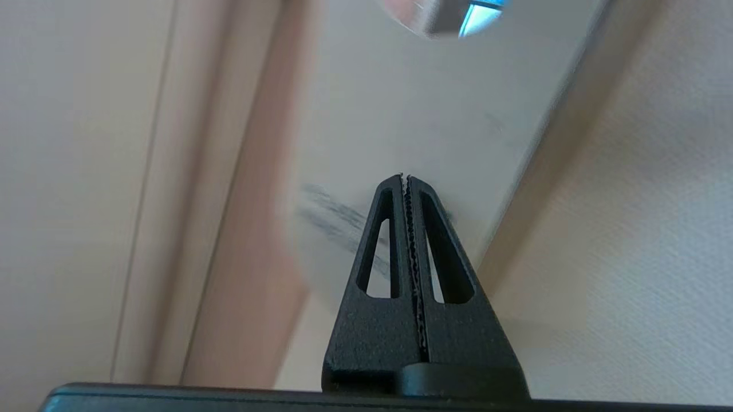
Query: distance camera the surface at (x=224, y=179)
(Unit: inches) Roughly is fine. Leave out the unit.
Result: 21
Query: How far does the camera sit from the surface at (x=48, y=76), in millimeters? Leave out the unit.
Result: 337
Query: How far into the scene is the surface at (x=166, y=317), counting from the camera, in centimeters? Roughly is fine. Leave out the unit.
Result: 55
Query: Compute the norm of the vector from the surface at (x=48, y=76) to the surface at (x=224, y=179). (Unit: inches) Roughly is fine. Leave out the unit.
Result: 9
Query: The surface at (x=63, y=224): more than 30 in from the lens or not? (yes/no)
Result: no
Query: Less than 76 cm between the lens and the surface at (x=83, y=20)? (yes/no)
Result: yes
